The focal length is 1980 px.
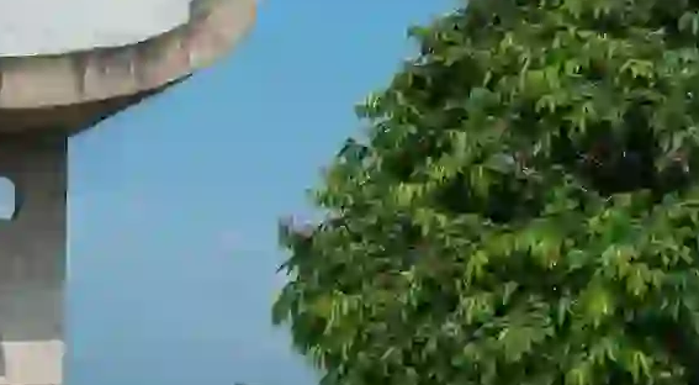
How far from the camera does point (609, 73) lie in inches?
411

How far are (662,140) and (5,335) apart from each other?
18201 millimetres

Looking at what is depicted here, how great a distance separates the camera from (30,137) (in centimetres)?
2747

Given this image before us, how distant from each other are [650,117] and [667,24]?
94cm

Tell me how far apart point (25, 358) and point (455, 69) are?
1655cm

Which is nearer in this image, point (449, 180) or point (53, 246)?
point (449, 180)

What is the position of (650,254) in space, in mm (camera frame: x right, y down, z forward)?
(1469, 305, 9664)

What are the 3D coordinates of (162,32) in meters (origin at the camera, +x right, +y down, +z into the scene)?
(-2.51, -2.13, 26.48)

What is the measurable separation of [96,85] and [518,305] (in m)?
15.8

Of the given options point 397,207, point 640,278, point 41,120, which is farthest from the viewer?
point 41,120

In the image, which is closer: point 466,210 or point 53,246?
point 466,210

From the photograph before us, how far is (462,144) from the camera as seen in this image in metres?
10.8

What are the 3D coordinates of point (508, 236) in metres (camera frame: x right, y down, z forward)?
(0.83, 0.23, 10.31)

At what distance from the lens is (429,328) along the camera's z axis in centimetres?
1061

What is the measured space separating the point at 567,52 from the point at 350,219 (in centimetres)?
187

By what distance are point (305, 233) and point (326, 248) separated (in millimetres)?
350

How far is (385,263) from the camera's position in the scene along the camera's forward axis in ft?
37.2

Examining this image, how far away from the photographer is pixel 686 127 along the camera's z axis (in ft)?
33.3

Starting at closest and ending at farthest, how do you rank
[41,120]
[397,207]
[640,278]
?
1. [640,278]
2. [397,207]
3. [41,120]

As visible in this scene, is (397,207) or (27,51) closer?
(397,207)

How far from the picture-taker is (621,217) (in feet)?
32.5

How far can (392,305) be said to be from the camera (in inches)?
431

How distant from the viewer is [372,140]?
11.9 metres
